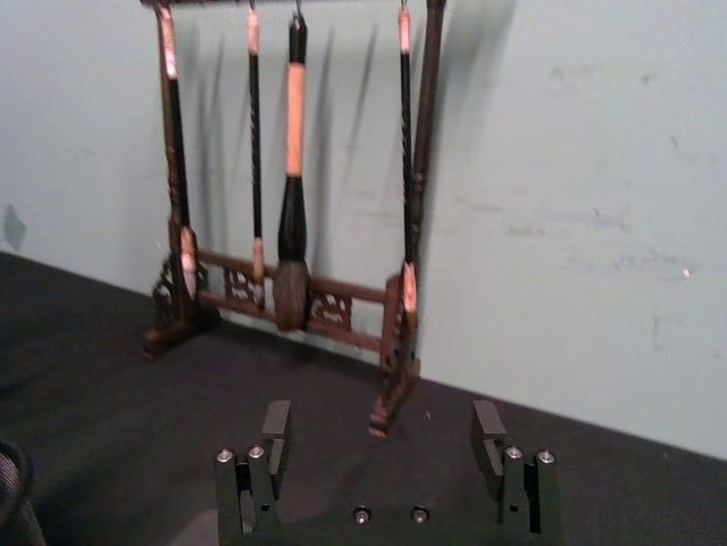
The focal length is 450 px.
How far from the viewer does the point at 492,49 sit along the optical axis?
335mm

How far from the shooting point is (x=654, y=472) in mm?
331

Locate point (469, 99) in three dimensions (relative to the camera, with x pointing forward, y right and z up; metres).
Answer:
(0.352, 0.086, 0.137)

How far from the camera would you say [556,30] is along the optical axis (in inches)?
12.35

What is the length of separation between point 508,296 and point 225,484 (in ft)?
1.002

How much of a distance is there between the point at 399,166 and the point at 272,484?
12.28 inches

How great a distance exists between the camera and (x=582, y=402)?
379mm

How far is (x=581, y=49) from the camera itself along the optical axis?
0.311 m

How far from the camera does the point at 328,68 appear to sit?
1.301ft

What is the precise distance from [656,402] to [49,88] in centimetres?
76.4

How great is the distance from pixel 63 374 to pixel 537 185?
1.506ft

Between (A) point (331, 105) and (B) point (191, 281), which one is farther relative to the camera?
(B) point (191, 281)

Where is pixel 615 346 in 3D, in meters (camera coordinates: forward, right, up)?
(0.355, 0.203, -0.058)

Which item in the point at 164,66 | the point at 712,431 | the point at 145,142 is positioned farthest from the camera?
the point at 145,142

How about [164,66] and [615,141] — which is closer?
[615,141]

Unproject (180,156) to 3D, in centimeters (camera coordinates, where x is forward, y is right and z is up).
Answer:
(41.0, -16.6, 10.8)

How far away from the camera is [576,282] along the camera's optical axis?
355mm

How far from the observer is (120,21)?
0.496 metres

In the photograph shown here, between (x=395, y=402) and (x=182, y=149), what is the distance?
297mm

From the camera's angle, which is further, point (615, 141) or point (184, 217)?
point (184, 217)

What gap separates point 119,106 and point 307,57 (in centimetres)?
27.6

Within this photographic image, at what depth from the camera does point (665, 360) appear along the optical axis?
342 millimetres

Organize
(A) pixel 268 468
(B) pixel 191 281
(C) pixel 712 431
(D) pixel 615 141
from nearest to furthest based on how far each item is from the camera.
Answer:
(A) pixel 268 468
(D) pixel 615 141
(C) pixel 712 431
(B) pixel 191 281
